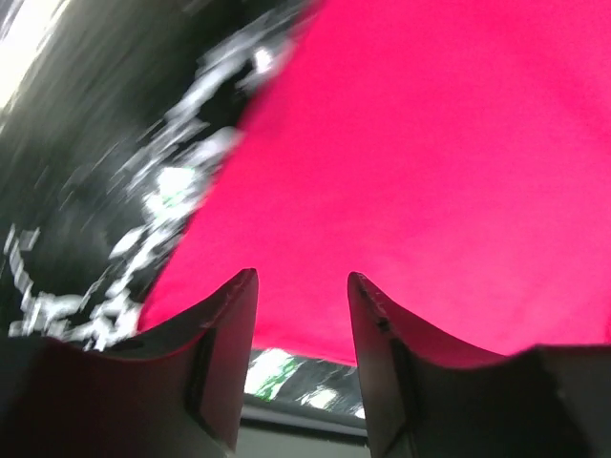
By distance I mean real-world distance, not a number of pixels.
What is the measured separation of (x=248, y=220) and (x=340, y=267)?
0.069 m

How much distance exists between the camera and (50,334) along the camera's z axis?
19.9 centimetres

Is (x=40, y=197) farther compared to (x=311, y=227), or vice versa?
(x=311, y=227)

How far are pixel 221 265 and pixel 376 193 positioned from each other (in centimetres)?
9.3

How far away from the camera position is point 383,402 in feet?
0.298

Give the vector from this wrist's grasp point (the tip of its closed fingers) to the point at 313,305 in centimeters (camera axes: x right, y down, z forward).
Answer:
(0.6, 2.9, 9.5)

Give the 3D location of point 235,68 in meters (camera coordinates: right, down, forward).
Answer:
(-0.028, -0.065, 0.147)

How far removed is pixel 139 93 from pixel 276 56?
5.5 centimetres

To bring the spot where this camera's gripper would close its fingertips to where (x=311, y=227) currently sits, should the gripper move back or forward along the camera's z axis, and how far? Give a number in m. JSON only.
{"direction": "forward", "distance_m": 0.055}

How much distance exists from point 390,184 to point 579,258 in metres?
0.205

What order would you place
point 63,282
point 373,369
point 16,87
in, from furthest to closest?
1. point 63,282
2. point 16,87
3. point 373,369

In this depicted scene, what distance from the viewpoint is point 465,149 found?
201mm

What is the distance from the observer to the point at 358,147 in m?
0.183

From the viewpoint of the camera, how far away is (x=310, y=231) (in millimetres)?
206

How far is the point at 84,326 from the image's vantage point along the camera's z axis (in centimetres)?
20.3

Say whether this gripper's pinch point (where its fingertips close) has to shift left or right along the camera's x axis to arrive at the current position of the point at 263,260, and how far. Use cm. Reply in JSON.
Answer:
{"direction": "left", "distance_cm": 2.2}

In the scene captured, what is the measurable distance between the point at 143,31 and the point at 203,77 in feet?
0.083

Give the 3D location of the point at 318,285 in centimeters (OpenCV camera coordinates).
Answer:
(0.7, 3.3, 23.4)

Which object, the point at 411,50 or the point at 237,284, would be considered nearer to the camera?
the point at 237,284

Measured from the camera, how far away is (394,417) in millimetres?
80

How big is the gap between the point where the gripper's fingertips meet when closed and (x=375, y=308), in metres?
0.051

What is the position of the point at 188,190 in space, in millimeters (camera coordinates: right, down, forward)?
(-55, -20, 172)

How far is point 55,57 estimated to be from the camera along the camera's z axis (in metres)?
0.129

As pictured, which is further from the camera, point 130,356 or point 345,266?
point 345,266

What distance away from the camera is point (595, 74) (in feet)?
0.639

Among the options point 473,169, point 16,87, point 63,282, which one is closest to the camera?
point 16,87

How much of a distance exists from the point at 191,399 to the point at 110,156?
0.399 feet
